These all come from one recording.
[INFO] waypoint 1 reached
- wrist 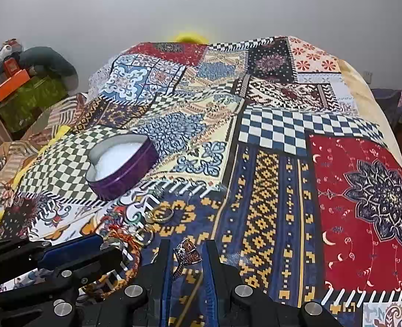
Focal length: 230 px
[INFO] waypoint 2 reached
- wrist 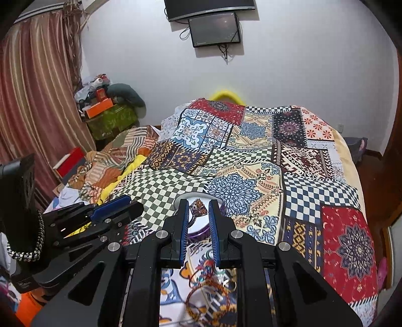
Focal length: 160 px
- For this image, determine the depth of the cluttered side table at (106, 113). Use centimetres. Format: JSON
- {"answer_cm": 125.6}
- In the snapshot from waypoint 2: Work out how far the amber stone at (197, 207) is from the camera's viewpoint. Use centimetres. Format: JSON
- {"answer_cm": 29.2}
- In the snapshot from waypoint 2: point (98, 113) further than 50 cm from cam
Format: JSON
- {"answer": true}
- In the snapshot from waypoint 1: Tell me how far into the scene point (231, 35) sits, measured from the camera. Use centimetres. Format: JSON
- {"answer_cm": 123.4}
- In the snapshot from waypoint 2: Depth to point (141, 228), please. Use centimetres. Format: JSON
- {"answer_cm": 29.5}
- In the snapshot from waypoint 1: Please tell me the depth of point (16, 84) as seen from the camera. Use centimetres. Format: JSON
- {"answer_cm": 107.5}
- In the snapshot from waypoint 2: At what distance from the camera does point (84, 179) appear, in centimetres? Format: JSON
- {"answer_cm": 71.5}
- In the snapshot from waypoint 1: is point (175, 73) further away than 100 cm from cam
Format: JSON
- {"answer": false}
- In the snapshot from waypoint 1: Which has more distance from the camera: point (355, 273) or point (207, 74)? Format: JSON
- {"answer": "point (207, 74)"}
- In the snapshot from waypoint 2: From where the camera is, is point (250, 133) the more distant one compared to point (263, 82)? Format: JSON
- {"answer": false}
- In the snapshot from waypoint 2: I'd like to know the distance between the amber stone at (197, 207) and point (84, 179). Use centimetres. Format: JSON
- {"answer_cm": 77.1}
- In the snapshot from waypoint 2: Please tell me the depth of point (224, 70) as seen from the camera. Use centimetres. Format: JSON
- {"answer_cm": 113.5}
